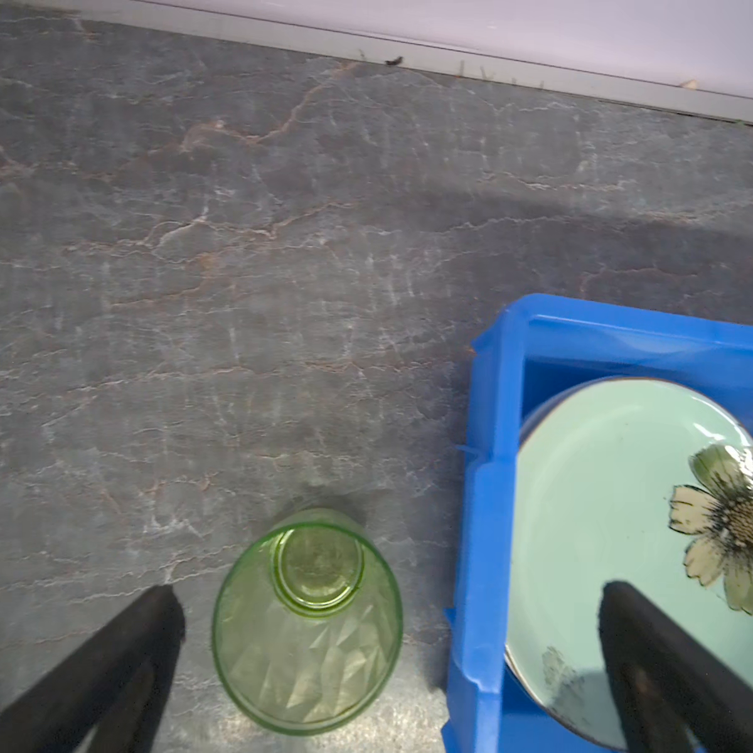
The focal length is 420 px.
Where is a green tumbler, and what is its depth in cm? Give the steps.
Location: (308, 607)
Edge pixels: (247, 548), (366, 706)
Size in the image = √((366 − 247)² + (706 − 548)²) = 198 px
Physical size ≈ 8.3 cm
Distance = focal length × physical size / size in the image = 420 × 8.3 / 198 = 17.6 cm
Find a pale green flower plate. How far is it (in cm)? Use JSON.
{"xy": [651, 503], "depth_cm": 26.7}
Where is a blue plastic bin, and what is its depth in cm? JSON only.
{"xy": [555, 343], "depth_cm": 24.4}
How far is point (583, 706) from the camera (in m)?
0.240
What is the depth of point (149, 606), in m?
0.085
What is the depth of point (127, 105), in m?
0.296
